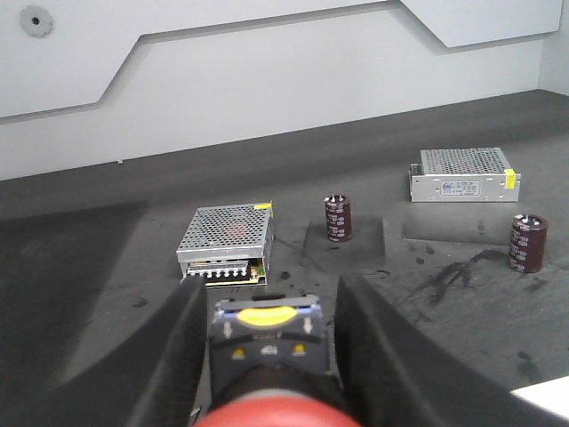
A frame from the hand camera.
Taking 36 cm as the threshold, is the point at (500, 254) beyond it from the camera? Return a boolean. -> True
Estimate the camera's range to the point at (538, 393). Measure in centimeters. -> 28.8 cm.
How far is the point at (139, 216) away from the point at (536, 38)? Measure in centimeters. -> 93.9 cm.
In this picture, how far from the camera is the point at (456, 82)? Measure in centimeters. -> 100.3 cm.
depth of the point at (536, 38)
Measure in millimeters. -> 991 mm.
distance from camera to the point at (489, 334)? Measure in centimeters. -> 37.3 cm.
